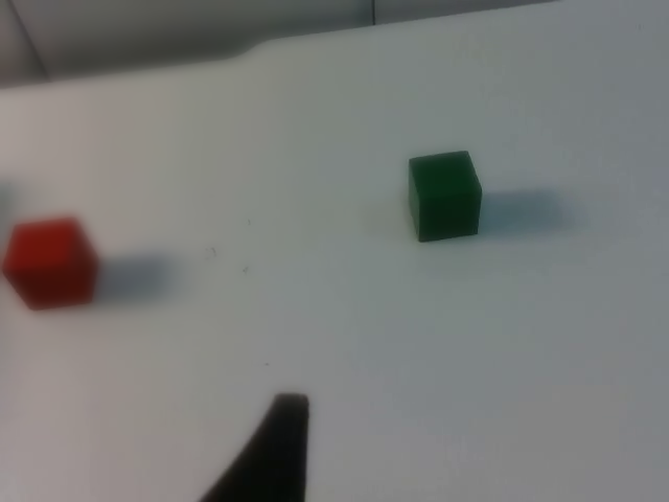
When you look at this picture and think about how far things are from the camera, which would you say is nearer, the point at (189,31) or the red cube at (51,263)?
red cube at (51,263)
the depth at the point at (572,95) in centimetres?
62.9
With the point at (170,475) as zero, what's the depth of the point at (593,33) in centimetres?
27.9
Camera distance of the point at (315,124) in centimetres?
63.9
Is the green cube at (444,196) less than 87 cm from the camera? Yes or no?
Yes
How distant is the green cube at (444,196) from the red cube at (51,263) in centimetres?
29.9
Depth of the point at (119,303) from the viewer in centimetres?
51.2
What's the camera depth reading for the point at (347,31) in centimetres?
74.7
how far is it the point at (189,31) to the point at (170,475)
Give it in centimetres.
55.6
